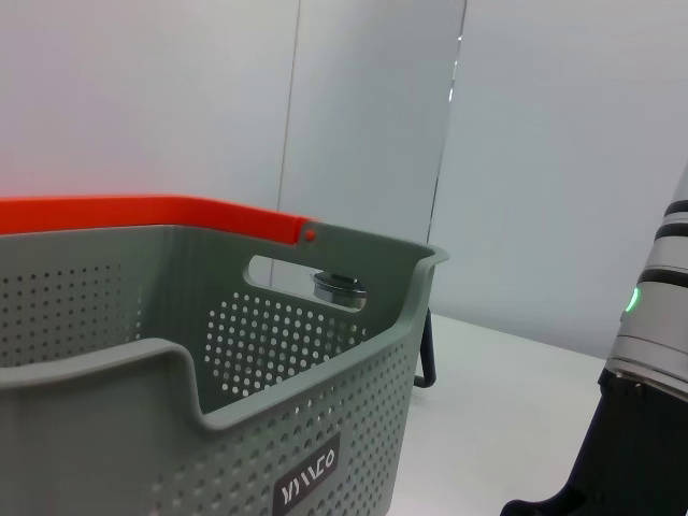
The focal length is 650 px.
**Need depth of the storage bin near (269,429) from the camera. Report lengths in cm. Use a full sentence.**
The storage bin near (269,429) lies at roughly 27.2 cm from the camera.

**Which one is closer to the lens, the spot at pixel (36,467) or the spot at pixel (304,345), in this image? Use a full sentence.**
Between the spot at pixel (36,467) and the spot at pixel (304,345), the one that comes first in depth is the spot at pixel (36,467).

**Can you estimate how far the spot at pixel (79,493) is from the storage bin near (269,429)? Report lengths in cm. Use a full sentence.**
Taking depth into account, the storage bin near (269,429) and the spot at pixel (79,493) are 9.1 cm apart.

